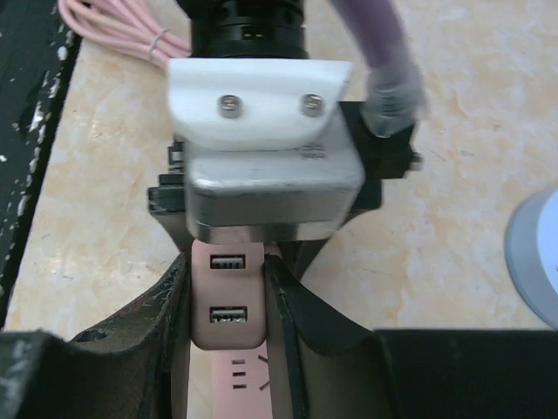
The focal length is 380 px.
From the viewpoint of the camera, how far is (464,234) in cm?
28.4

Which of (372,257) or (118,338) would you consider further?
(372,257)

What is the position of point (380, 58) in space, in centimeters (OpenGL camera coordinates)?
(2.2, 3.3, -8.4)

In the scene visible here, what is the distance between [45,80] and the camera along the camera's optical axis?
27.1cm

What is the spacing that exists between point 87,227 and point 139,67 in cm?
13.2

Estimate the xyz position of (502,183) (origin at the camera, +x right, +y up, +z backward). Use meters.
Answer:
(0.169, 0.019, -0.301)

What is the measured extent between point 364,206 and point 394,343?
118 millimetres

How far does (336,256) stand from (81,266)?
0.173 meters

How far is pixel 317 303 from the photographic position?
0.097 meters

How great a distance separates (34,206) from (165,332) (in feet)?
0.726

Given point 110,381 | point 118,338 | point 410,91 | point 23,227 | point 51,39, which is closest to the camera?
point 110,381

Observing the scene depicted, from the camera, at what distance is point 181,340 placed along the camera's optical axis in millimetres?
94

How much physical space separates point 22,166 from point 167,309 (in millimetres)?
229

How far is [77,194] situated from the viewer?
0.251 meters

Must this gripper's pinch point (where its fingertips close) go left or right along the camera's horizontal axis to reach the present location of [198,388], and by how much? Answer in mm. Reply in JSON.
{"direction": "left", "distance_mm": 32}

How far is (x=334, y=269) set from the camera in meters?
0.263

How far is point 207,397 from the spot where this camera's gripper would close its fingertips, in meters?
0.126

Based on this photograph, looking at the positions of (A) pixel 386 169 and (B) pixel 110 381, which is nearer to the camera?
(B) pixel 110 381

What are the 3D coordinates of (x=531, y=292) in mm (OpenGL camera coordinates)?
(169, -56, -267)

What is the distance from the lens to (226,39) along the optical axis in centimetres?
15.0

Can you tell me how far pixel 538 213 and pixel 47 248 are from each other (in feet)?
1.082

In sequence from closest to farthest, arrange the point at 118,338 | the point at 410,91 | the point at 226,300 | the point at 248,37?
the point at 118,338 → the point at 410,91 → the point at 226,300 → the point at 248,37

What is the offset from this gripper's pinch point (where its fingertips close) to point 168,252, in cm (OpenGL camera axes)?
(-5.7, -0.8, -10.1)

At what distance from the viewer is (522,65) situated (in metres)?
0.338

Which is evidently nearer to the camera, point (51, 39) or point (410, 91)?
point (410, 91)

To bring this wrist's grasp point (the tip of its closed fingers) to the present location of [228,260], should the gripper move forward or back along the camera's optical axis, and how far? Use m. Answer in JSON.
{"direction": "back", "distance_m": 0.018}

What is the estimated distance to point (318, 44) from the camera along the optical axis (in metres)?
0.316
